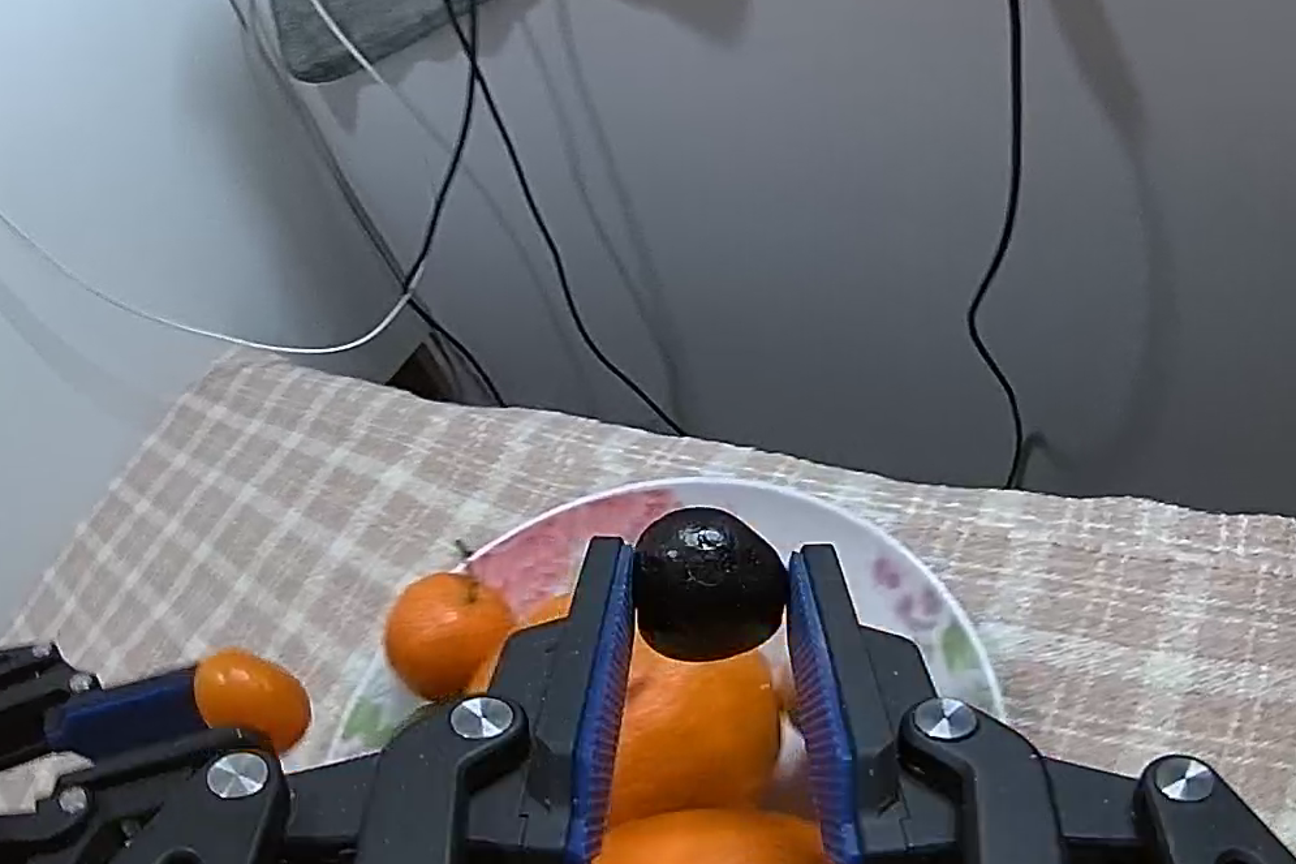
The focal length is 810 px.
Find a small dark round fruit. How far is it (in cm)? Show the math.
Location: (706, 584)
Opposite edges: (710, 508), (710, 660)
Apparent span = 660 - 508 = 152 px
Actual span ≈ 2.3 cm
Depth = focal length · actual span / apparent span = 810 · 2.3 / 152 = 12.3 cm
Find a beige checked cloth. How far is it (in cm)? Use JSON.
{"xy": [1278, 648], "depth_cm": 15.7}
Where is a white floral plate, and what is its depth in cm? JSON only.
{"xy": [533, 561], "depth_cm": 22.9}
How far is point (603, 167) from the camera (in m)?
0.427
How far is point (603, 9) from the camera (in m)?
0.346
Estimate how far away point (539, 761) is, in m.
0.074
